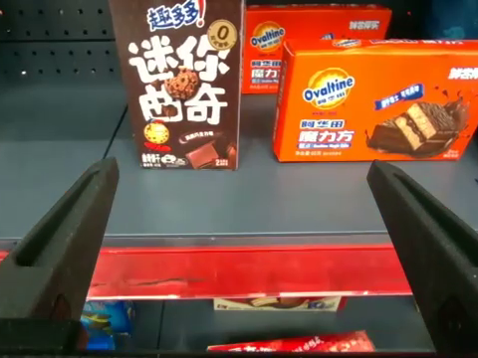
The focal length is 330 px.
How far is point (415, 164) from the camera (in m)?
0.298
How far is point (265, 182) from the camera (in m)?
0.280
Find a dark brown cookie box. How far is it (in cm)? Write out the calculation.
Location: (172, 85)
Edge pixels: (124, 84), (238, 84)
Apparent span = 238 - 124 = 114 px
Actual span ≈ 8.6 cm
Depth = focal length × actual span / apparent span = 330 × 8.6 / 114 = 24.9 cm
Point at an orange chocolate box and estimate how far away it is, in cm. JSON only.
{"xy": [388, 93], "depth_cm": 25.8}
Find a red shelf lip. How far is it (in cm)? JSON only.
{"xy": [235, 270], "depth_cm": 23.1}
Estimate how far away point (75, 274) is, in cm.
8.5
